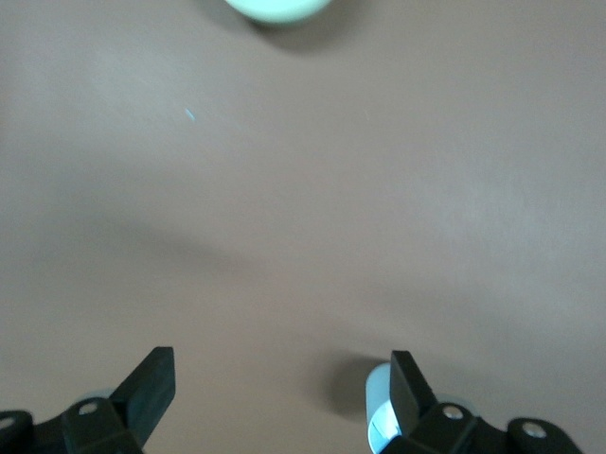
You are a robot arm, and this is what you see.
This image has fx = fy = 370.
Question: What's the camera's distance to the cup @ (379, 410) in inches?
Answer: 12.5

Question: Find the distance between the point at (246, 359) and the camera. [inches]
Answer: 16.1

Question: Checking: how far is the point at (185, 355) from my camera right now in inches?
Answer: 16.1

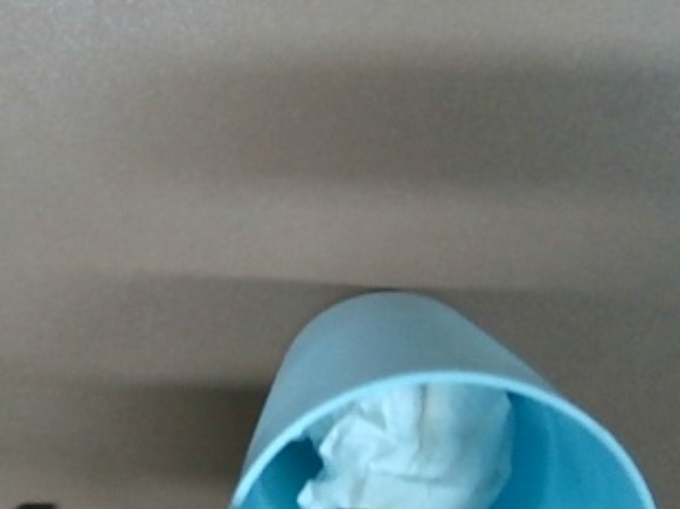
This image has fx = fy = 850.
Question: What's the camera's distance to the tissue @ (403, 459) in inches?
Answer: 7.3

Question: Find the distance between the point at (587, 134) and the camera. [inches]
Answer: 8.4

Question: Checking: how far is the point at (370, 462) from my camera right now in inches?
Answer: 7.1

